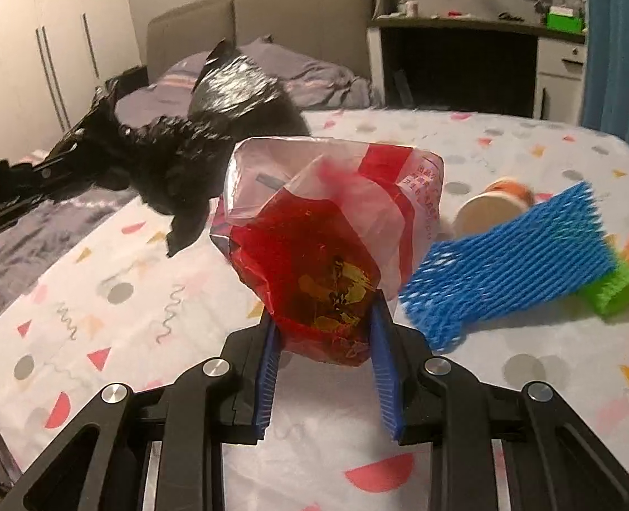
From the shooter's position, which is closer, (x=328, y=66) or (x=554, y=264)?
(x=554, y=264)

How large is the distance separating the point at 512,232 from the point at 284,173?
185mm

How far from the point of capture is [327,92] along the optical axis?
1297 mm

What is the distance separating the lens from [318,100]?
1260 mm

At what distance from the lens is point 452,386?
0.226ft

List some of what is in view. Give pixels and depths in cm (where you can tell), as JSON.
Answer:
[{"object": "blue foam net", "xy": [511, 268]}, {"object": "tipped paper cup", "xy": [488, 212], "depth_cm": 24.6}]

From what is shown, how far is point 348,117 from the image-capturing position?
62.0 cm

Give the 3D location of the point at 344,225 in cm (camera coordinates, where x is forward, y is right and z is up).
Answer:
(10.8, 0.9, 0.9)

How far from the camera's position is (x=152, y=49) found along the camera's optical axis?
2.02m

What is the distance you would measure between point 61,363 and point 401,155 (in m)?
0.33

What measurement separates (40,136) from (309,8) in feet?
6.81

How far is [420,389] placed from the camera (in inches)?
2.90

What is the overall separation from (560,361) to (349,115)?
0.57 m

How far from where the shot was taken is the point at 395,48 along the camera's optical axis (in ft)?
4.47

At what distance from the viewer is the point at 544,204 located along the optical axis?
215 millimetres

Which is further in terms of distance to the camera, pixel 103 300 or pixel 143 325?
pixel 103 300

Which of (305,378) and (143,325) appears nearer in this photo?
(305,378)

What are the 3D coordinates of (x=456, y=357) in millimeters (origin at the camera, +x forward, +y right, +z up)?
(216, 96, -72)
